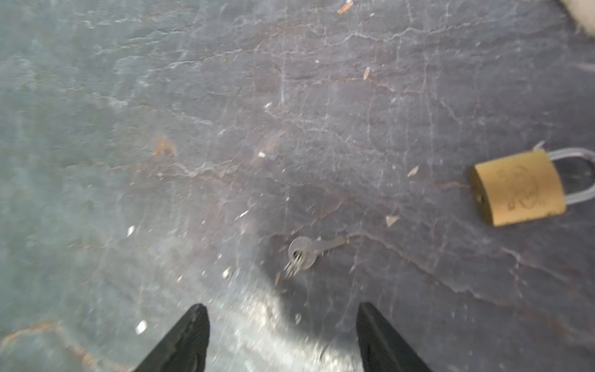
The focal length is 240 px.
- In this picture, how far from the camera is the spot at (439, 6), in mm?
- That's 122 mm.
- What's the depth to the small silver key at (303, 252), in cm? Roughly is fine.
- Maybe 13 cm.
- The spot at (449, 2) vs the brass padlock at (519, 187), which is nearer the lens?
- That's the brass padlock at (519, 187).
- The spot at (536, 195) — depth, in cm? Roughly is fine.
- About 10 cm from the camera.
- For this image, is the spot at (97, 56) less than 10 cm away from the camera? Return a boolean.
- False
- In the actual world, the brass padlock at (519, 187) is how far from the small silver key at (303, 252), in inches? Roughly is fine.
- Approximately 4 in.
